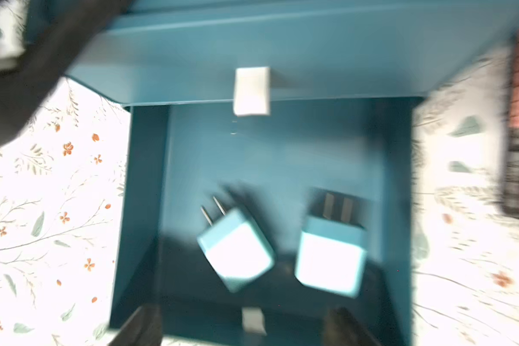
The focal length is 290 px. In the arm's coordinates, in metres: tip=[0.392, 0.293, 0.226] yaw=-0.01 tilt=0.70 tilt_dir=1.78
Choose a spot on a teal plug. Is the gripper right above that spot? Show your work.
Teal plug: pixel (236, 248)
Where the gripper would land: (281, 268)
Error right in the picture ≈ -0.030 m
Error up in the picture ≈ 0.015 m
Picture right, in the arm's axes = (cos(yaw), sin(yaw)) = (cos(-0.01), sin(-0.01)) = (1.000, -0.010)
Picture up, in the arm's axes = (-sin(yaw), cos(yaw)) = (0.010, 1.000)
Move = error right × picture right + error up × picture up = -0.030 × (1.000, -0.010) + 0.015 × (0.010, 1.000) = (-0.030, 0.015) m
Goal = tip + move = (0.392, 0.293) + (-0.030, 0.015) = (0.362, 0.308) m
Distance to move = √((-0.030)² + 0.015²) = 0.034 m
Lined up (within 0.02 m)? 0.034 ≥ 0.02, so no
